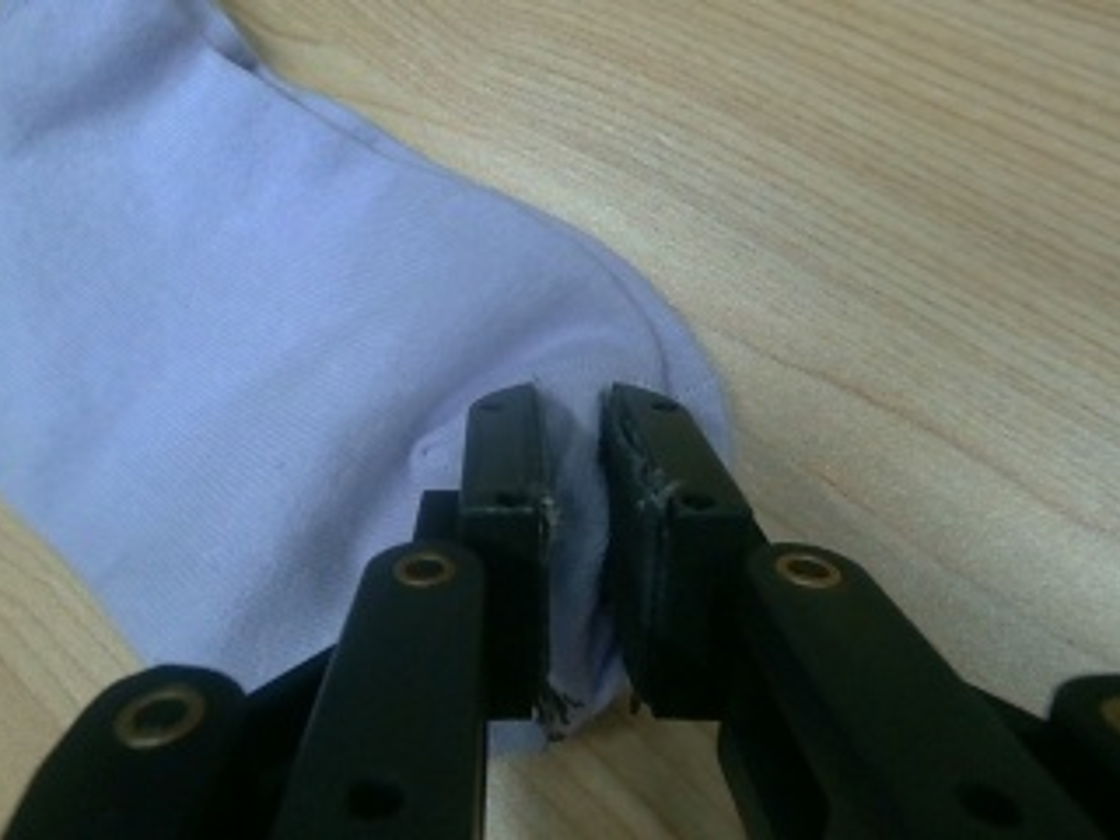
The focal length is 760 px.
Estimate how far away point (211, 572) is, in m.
0.102
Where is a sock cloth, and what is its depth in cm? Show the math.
Pixel: (103, 236)
Endpoints: (77, 568), (357, 116)
Apparent span = sqrt((357 - 77)^2 + (568 - 116)^2) = 532 px
True span ≈ 8.6 cm
Depth = focal length * true span / apparent span = 760 * 8.6 / 532 = 12.3 cm
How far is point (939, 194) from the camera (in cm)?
11.8
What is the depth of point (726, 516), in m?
0.073
